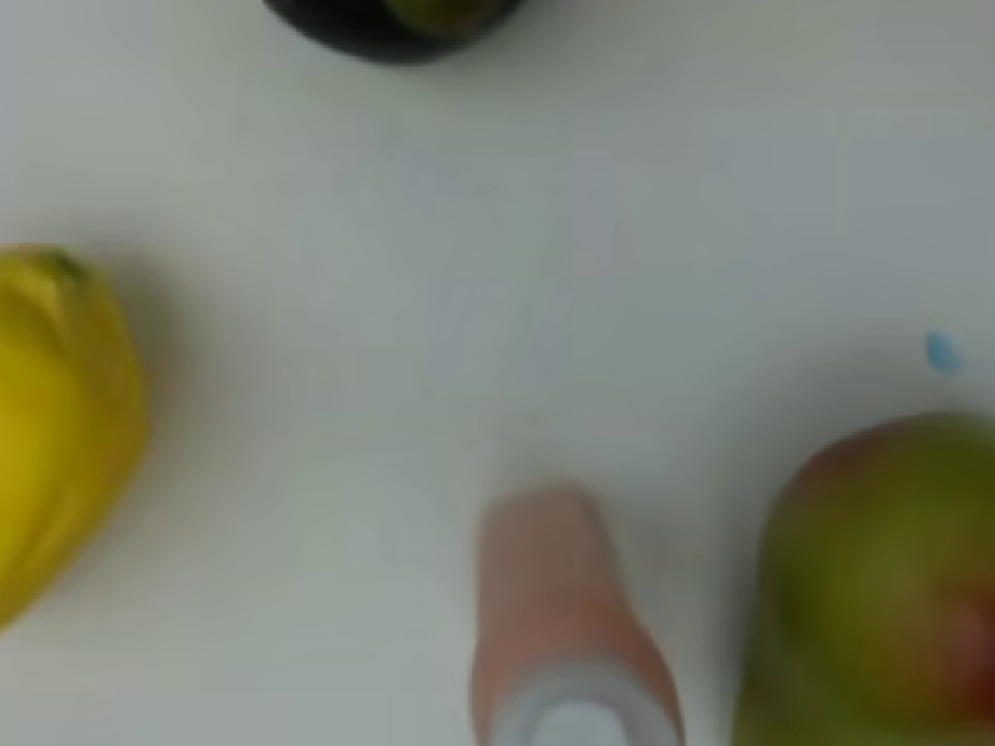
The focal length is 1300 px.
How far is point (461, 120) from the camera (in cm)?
27.5
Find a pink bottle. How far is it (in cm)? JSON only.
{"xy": [576, 703], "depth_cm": 19.1}
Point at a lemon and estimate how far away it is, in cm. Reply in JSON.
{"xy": [14, 383], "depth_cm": 22.0}
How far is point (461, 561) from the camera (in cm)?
29.5
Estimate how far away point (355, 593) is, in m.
0.29
